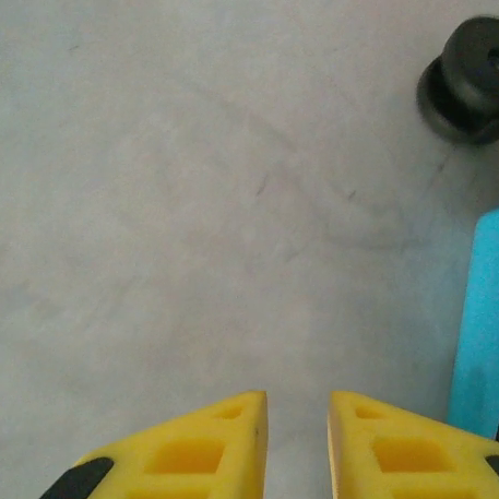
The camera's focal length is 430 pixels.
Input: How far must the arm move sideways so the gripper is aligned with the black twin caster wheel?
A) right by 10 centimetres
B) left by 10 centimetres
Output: A
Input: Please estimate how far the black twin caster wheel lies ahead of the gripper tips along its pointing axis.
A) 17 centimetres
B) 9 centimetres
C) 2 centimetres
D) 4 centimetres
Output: A
